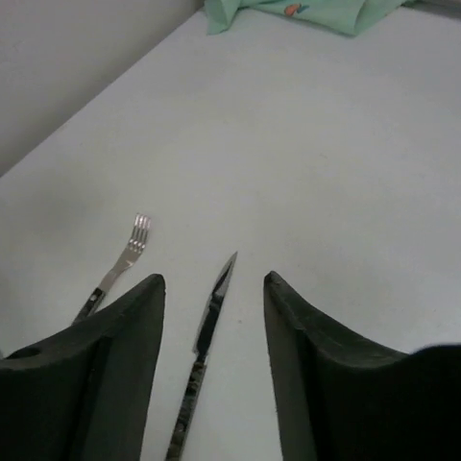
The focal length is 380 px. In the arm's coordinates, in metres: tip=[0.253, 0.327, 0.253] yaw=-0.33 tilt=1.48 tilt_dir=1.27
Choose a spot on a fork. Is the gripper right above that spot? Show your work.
Fork: pixel (138, 240)
Going straight down, the gripper lands at: (292, 396)
Error right in the picture ≈ -0.163 m
Error up in the picture ≈ 0.182 m
Picture right, in the arm's axes = (cos(yaw), sin(yaw)) = (cos(-0.33), sin(-0.33)) = (0.946, -0.324)
Picture up, in the arm's axes = (-sin(yaw), cos(yaw)) = (0.324, 0.946)
Move = error right × picture right + error up × picture up = -0.163 × (0.946, -0.324) + 0.182 × (0.324, 0.946) = (-0.095, 0.225) m
Target = tip + move = (0.253, 0.327) + (-0.095, 0.225) = (0.158, 0.552) m
Distance to move = √((-0.095)² + 0.225²) = 0.244 m
Lined up (within 0.02 m)? 0.244 ≥ 0.02, so no
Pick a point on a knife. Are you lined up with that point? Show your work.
Knife: pixel (217, 297)
Going straight down, the gripper lands at: (292, 396)
Error right in the picture ≈ -0.066 m
Error up in the picture ≈ 0.099 m
Picture right, in the arm's axes = (cos(yaw), sin(yaw)) = (cos(-0.33), sin(-0.33)) = (0.946, -0.324)
Picture up, in the arm's axes = (-sin(yaw), cos(yaw)) = (0.324, 0.946)
Move = error right × picture right + error up × picture up = -0.066 × (0.946, -0.324) + 0.099 × (0.324, 0.946) = (-0.030, 0.115) m
Target = tip + move = (0.253, 0.327) + (-0.030, 0.115) = (0.223, 0.442) m
Distance to move = √((-0.030)² + 0.115²) = 0.119 m
Lined up (within 0.02 m)? 0.119 ≥ 0.02, so no
